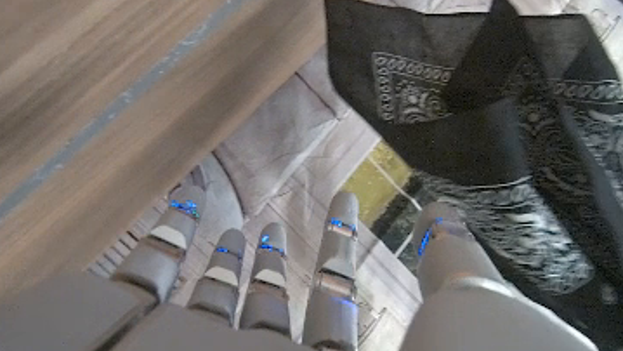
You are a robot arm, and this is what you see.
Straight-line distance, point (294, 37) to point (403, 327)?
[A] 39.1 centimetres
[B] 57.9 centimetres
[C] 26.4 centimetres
[A]
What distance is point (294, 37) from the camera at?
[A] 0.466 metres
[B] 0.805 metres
[A]
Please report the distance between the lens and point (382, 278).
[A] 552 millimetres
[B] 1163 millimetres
[A]
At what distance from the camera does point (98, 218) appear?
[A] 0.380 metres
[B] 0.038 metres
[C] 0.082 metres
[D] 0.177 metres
[A]
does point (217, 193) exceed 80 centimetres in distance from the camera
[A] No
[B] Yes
[A]
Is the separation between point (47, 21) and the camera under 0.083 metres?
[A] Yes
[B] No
[B]
